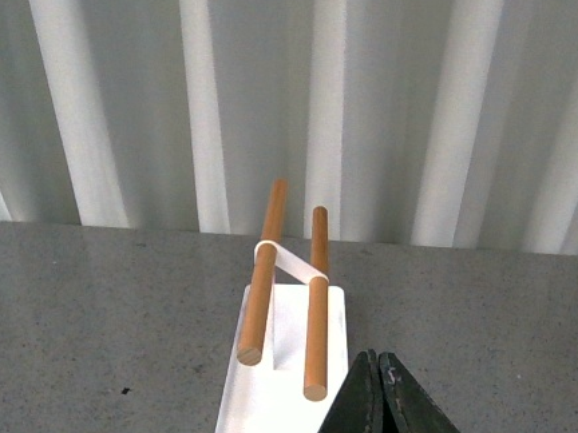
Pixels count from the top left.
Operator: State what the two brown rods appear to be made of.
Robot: They appear to be made of wood.
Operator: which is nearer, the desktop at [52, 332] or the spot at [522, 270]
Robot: desktop at [52, 332]
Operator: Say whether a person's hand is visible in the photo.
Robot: No, there isn't one.
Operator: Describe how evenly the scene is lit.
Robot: The scene is lit softly and fairly evenly, with no harsh shadows.
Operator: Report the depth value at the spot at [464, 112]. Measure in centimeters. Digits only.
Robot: 59.7
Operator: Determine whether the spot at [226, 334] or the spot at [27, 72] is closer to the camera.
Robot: spot at [226, 334]
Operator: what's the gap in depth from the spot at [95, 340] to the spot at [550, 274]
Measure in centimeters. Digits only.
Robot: 12.5
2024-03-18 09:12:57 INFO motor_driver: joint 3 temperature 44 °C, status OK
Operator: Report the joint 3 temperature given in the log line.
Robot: 44 °C
